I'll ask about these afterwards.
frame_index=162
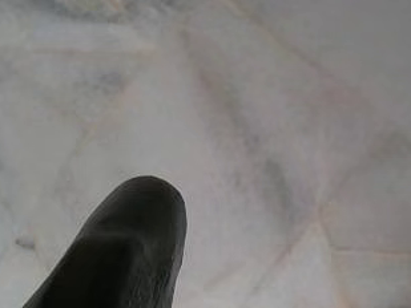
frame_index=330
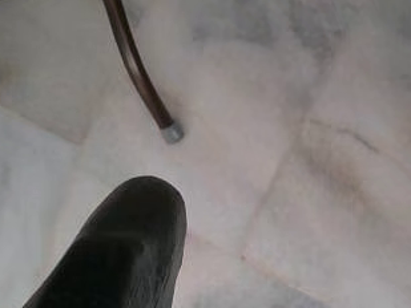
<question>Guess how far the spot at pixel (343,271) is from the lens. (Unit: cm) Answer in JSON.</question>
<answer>{"answer_cm": 60.1}</answer>
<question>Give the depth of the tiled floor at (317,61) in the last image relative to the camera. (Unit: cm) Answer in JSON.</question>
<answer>{"answer_cm": 63.5}</answer>
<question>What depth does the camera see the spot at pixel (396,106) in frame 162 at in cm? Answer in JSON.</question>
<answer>{"answer_cm": 58.4}</answer>
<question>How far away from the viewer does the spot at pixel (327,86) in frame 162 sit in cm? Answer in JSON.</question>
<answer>{"answer_cm": 61.0}</answer>
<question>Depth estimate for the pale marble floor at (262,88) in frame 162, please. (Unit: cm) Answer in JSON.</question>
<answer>{"answer_cm": 63.5}</answer>
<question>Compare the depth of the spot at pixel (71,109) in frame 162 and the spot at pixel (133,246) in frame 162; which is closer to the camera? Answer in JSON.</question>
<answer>{"answer": "spot at pixel (133,246) in frame 162"}</answer>
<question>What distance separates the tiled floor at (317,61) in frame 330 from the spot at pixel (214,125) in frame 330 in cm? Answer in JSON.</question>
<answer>{"answer_cm": 14.6}</answer>
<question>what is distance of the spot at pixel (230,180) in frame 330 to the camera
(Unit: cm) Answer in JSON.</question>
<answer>{"answer_cm": 66.0}</answer>
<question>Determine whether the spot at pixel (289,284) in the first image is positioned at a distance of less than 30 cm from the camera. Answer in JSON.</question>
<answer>{"answer": false}</answer>
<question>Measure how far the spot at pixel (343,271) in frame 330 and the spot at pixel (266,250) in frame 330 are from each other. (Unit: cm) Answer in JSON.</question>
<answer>{"answer_cm": 9.5}</answer>
